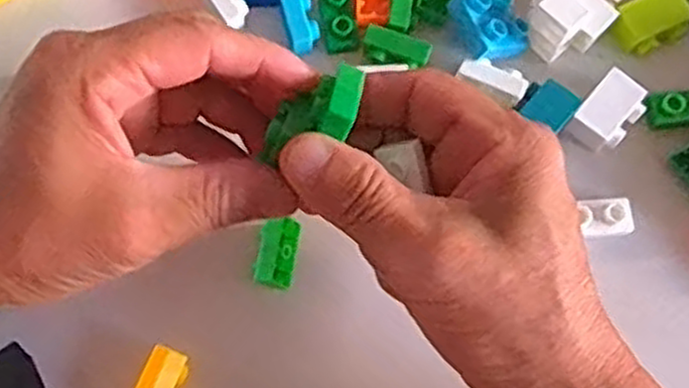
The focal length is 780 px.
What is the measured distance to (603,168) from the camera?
14.62 inches

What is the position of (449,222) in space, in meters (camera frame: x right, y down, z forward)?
(0.033, 0.009, 0.252)

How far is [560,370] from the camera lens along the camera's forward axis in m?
0.25

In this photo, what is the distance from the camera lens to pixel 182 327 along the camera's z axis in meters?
0.34

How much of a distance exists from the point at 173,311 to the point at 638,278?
0.21 meters

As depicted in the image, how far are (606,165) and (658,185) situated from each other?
2.6 centimetres

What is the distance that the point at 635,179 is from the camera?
0.37 m

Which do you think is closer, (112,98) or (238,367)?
(112,98)

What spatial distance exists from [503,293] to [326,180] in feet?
0.22

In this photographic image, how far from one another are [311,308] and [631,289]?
5.80 inches

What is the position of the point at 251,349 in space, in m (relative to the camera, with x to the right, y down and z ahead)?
(-0.042, 0.071, 0.351)

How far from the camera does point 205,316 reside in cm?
34.8

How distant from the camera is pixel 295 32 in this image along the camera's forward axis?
37.7 centimetres

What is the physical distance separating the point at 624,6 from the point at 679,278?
132mm

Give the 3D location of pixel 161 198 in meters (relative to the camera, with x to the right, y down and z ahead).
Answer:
(-0.061, 0.002, 0.258)

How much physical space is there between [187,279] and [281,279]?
4.2 centimetres

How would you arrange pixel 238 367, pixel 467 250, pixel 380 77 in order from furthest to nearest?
1. pixel 238 367
2. pixel 380 77
3. pixel 467 250

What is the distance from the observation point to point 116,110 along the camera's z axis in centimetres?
25.4

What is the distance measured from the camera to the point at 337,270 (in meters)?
0.36

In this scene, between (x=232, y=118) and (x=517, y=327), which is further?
(x=232, y=118)

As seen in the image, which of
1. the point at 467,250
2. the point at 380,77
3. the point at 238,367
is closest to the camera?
the point at 467,250

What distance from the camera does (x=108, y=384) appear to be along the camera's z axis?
0.34 m
